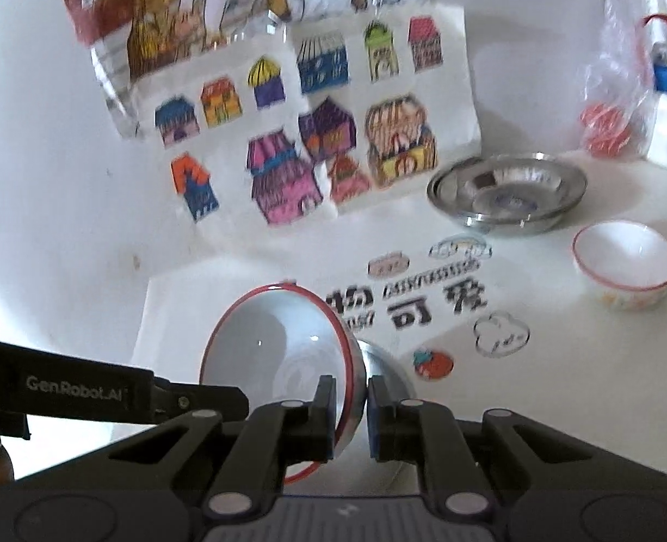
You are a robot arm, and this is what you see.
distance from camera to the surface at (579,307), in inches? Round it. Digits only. 10
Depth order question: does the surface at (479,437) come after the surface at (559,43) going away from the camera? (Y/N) N
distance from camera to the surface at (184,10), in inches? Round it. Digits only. 13
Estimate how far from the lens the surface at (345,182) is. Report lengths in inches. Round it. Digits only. 18
